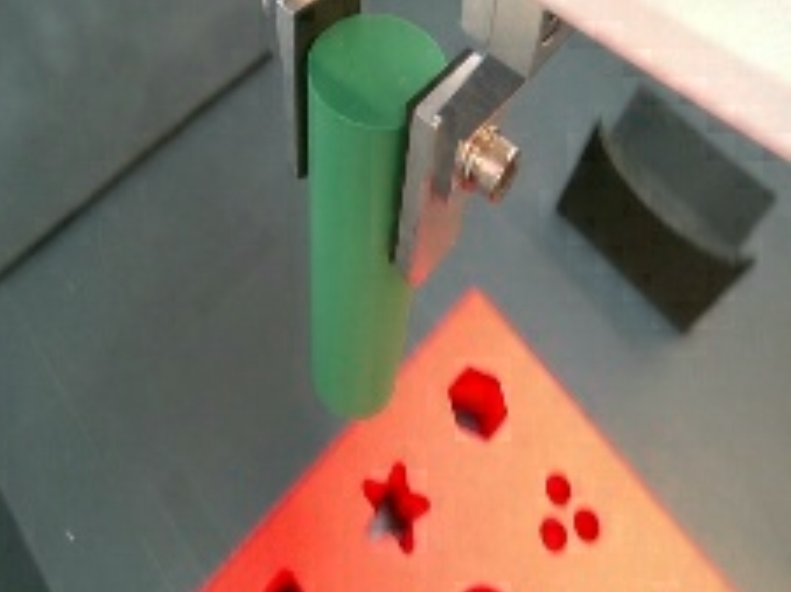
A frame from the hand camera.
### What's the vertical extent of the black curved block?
0.061 m.

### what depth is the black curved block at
0.438 m.

